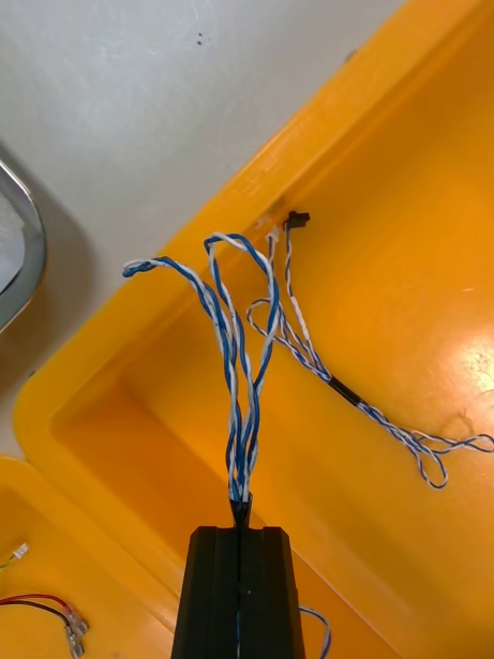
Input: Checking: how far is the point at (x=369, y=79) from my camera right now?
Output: roughly 5.2 in
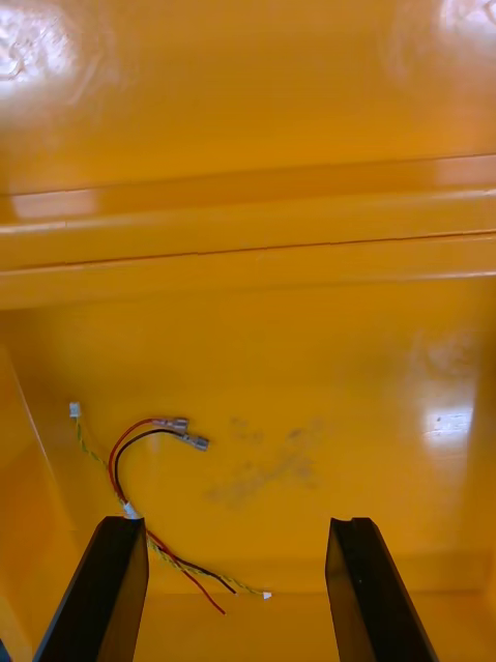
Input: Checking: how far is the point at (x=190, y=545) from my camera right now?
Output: roughly 11.4 in
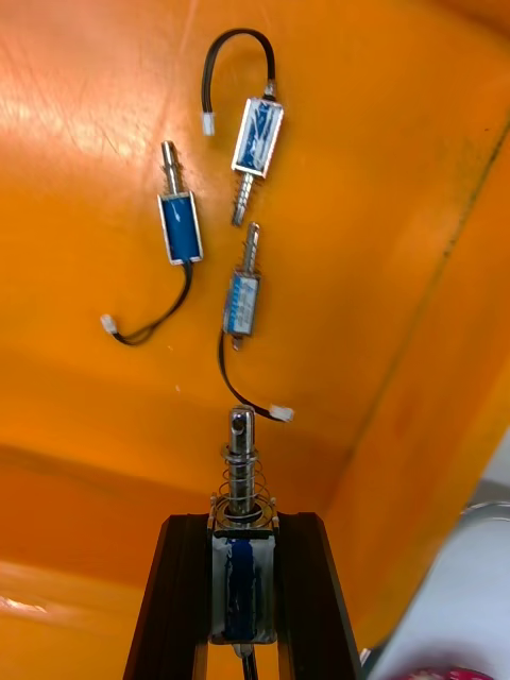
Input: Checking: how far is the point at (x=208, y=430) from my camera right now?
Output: roughly 9.1 in
